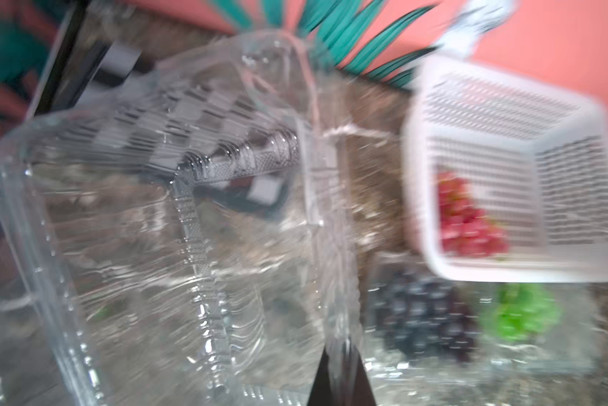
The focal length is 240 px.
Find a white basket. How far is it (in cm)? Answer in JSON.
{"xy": [523, 137], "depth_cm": 45.2}
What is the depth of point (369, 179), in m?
0.378
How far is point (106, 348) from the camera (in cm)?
25.7
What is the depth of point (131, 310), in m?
0.269
